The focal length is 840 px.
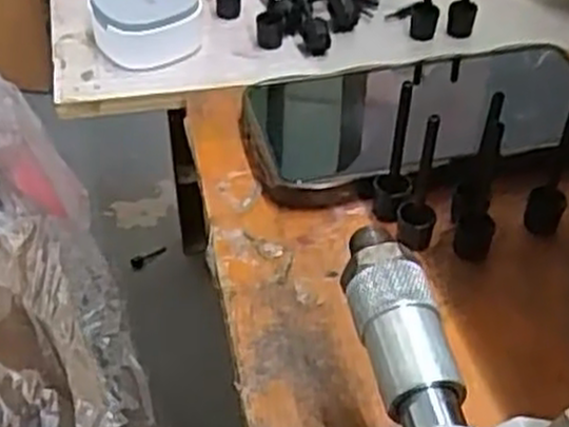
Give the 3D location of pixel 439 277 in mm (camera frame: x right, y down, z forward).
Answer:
(62, 26, 336)

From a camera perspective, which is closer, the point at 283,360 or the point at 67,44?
the point at 283,360

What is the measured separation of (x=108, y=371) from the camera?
1.995ft

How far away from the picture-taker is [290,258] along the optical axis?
0.342m

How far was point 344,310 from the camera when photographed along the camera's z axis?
0.321 m

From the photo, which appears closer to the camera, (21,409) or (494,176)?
(494,176)

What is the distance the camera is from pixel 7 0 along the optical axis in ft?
4.479

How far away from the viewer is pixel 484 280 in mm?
337

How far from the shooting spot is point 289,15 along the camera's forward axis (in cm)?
45.4

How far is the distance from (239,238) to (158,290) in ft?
3.103

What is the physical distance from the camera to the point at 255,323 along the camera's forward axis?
0.320m

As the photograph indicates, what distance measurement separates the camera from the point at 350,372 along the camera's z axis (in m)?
0.302

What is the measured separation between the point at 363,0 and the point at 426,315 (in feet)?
0.971

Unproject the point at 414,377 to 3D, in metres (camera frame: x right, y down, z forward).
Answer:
(0.033, 0.042, 0.215)

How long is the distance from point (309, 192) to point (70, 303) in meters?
0.365

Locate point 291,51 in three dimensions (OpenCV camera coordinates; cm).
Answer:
(0.4, -8.7, 45.8)

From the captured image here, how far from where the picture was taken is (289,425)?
286 millimetres

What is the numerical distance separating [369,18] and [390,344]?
28.9 cm

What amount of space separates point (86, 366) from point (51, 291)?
98mm

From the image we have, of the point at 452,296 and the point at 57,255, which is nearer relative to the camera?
the point at 452,296

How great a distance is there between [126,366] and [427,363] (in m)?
0.429

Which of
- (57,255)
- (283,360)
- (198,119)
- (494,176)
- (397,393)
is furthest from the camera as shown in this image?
(57,255)

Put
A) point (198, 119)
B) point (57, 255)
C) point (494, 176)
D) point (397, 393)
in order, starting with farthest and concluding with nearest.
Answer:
point (57, 255)
point (198, 119)
point (494, 176)
point (397, 393)
